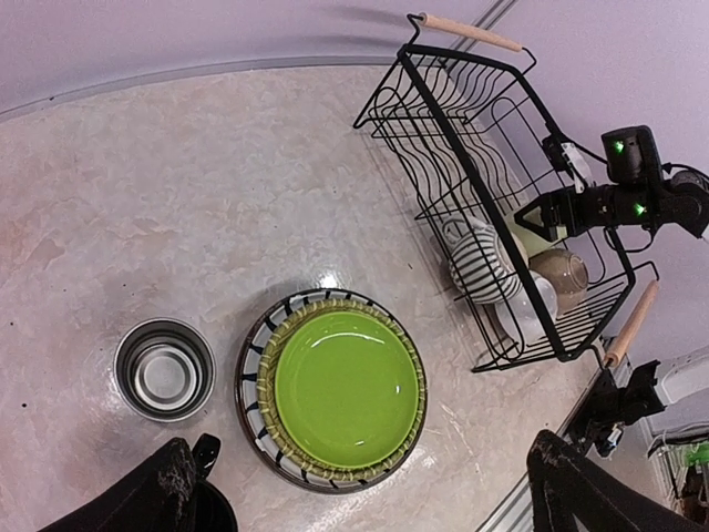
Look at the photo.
From the viewpoint of this photo, the point at (380, 509) is 367 mm away.
The range from the camera to the point at (336, 444) is 334 mm.
The Euclidean distance from the point at (650, 492) to the point at (265, 391) measures 914 mm.
The distance from the camera to the point at (150, 491) comes out to 70 mm.
Along the camera's viewing axis, the point at (650, 492) is 615 mm out.
